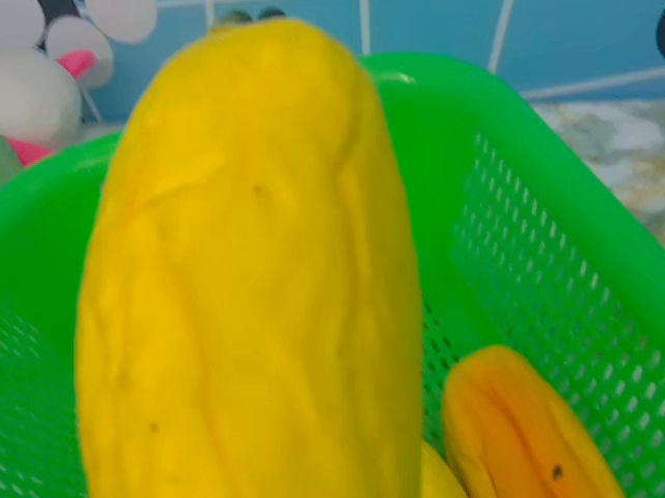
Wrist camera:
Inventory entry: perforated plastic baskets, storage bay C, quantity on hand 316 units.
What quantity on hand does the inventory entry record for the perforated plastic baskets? The entry records a quantity of 316 units.
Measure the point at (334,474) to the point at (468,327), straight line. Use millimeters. My estimate is 297 mm.
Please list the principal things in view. Yellow and orange fruit-like objects, green basket, blue tiles
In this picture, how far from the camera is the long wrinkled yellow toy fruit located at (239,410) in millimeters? 61 mm from the camera.
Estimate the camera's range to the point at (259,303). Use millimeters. Close to 63 mm.
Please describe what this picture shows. The picture shows a close view of a large, wrinkled yellow fruit-like object held above a perforated green plastic basket, with an orange-yellow one inside it and a blue tiled surface behind.
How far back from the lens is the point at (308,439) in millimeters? Maybe 62 mm.
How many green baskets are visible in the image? One basket
